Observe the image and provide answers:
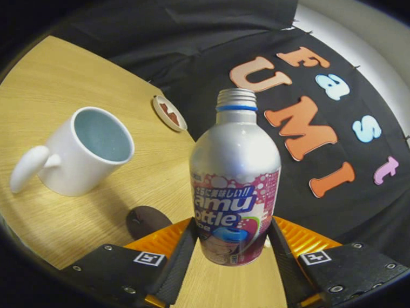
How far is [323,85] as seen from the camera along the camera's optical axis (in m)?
0.748

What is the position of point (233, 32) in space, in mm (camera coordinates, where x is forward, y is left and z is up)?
(727, -126, 754)

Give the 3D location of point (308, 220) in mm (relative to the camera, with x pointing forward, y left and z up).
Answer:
(760, -539, -404)

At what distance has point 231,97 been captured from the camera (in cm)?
10.7

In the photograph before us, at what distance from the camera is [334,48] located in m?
0.762

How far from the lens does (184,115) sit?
933mm

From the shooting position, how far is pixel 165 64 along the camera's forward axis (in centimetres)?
76.2

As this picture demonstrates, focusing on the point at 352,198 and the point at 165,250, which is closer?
the point at 165,250

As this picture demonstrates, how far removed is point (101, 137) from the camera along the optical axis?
0.594 feet

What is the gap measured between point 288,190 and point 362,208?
20.64 inches

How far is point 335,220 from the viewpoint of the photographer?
2.345ft

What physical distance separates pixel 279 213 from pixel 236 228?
836 millimetres

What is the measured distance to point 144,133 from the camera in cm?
44.3

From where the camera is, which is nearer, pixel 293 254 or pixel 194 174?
pixel 293 254

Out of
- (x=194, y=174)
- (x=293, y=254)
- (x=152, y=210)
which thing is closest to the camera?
(x=293, y=254)

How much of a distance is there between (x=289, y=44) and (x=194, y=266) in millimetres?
1238

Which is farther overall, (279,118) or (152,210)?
(279,118)

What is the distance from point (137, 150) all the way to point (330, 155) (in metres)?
0.864

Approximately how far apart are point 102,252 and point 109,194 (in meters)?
0.161

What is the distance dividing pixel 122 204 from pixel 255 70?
0.946 m

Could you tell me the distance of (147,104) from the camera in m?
0.569

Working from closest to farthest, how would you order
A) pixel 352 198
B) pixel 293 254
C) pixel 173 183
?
pixel 293 254 → pixel 173 183 → pixel 352 198

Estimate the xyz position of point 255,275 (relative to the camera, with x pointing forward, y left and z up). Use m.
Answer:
(0.407, -0.141, -0.431)
